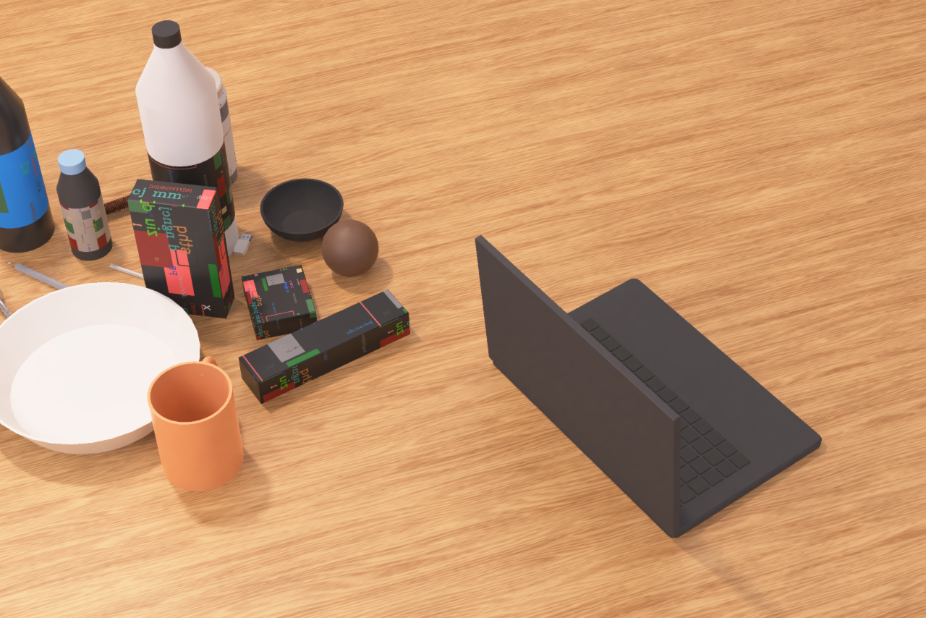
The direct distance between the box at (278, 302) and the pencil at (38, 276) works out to 0.30 m.
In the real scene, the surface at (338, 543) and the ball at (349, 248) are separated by 0.38 m, point to point.
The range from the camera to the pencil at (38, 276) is 1.97 m.
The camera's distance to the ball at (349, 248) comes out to 1.93 m.
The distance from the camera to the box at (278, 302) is 1.91 m.
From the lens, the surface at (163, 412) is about 1.76 m away.
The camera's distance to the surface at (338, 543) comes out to 1.71 m.
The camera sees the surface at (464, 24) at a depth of 2.33 m.
